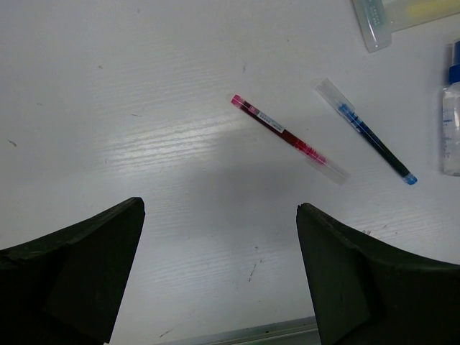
Prompt: How far to the side of the end effector does the red pen @ x=318, y=161 lie, in inches? Tell me briefly.
Response: 3.8 inches to the right, approximately.

Prompt: how far till the fingertips are even with the blue pen @ x=326, y=89
In inches, please. Tell me briefly.
Response: Estimated 6.4 inches.

Prompt: Depth of the blue-capped bottle @ x=451, y=102 from the viewer, in inches? Tell me briefly.
Response: It's about 11.2 inches away.

